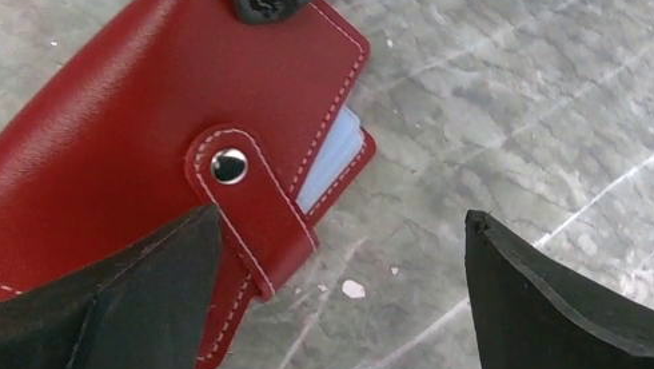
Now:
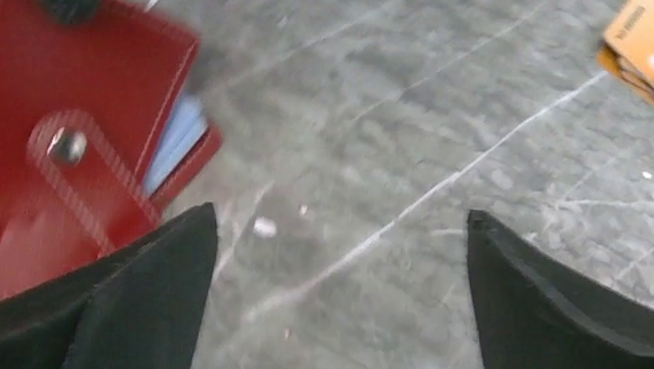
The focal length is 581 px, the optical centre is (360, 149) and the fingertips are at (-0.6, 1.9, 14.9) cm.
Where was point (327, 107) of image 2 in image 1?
[428, 151]
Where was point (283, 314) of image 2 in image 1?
out of view
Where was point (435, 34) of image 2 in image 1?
[542, 73]
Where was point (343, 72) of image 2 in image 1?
[448, 110]
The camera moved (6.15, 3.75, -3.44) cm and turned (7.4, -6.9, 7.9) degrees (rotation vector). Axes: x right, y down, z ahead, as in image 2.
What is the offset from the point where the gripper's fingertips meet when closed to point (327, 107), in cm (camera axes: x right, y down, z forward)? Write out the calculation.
Same point in image 1: (428, 151)
Lens distortion: small
Corrected for the turn = (428, 151) rotated by (-7.4, 6.9, -7.9) degrees = (506, 213)
Parallax in x = 506 - 327 = 179 px
Pixels from centre = 506 - 360 = 146 px
Depth = (focal length * move right - pixels from centre * move ahead) / parallax = (581 * 6.15 - 146 * (-3.44)) / 179 = (3573.15 - (-502.24)) / 179 = 4075.39 / 179 = 22.8 cm
Right of the camera = (x - centre x) * depth / focal length = (327 - 360) * 22.8 / 581 = -1.3 cm
Down from the camera = (y - centre y) * depth / focal length = (107 - 149) * 22.8 / 581 = -1.6 cm
From the fingertips = (right, down, depth) - fingertips = (-1.3, -1.6, 22.8) - (-0.6, 1.9, 14.9) = (-0.7, -3.5, 7.9) cm
Between the fingers? no
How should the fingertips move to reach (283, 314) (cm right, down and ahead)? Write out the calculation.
Same point in image 1: out of view, so can't triangulate
Estimated depth: about 20.3 cm
Right of the camera = (x - centre x) * depth / focal length = (283 - 360) * 20.3 / 581 = -2.7 cm
Down from the camera = (y - centre y) * depth / focal length = (314 - 149) * 20.3 / 581 = 5.8 cm
From the fingertips = (right, down, depth) - fingertips = (-2.7, 5.8, 20.3) - (-0.6, 1.9, 14.9) = (-2.1, 3.9, 5.4) cm
Between the fingers? no
